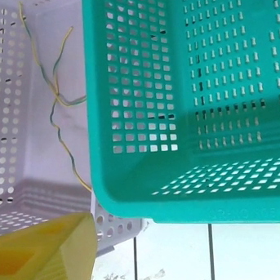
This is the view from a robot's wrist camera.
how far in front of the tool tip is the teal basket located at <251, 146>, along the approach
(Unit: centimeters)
Close to 18.9 cm.
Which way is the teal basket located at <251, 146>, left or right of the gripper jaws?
Looks like right.
